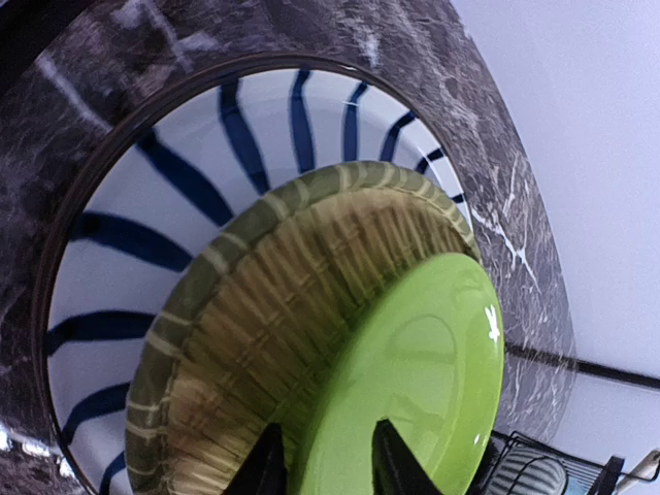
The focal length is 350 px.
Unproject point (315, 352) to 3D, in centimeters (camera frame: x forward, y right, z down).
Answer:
(10.0, -0.2, 3.0)

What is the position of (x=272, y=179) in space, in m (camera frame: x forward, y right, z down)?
(0.114, -0.016, -0.023)

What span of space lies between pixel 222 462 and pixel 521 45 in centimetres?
34.1

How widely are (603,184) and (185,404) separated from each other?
0.43 m

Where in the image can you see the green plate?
(413, 382)

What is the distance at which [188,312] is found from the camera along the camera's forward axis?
77 millimetres

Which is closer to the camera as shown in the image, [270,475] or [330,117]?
[270,475]

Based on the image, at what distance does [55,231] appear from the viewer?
68mm

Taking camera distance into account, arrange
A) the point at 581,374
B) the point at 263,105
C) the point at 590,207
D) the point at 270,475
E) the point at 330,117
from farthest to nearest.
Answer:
the point at 581,374, the point at 590,207, the point at 330,117, the point at 263,105, the point at 270,475

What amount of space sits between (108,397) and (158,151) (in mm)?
69

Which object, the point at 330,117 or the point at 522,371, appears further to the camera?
the point at 522,371

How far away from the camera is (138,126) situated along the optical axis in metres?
0.07

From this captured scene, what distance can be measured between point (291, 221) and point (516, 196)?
27.6cm

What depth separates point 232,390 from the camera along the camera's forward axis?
0.09 meters

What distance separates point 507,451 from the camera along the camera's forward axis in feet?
1.00

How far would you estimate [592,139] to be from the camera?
268 millimetres

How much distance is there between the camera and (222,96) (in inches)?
3.55

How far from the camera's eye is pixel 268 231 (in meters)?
0.09
